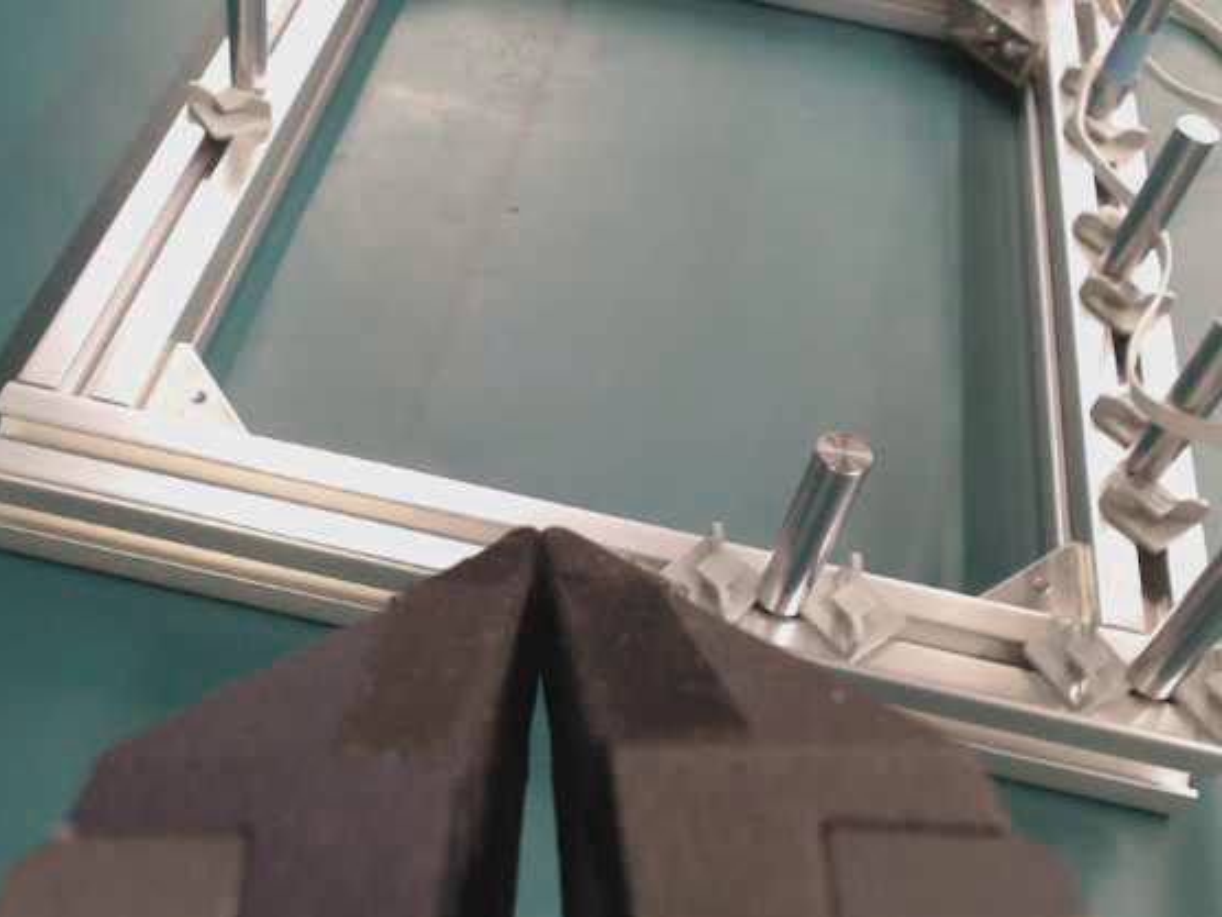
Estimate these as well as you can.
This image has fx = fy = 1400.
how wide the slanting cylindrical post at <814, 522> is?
1.2 centimeters
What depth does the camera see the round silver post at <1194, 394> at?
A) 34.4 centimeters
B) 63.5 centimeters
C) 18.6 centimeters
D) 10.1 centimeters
A) 34.4 centimeters
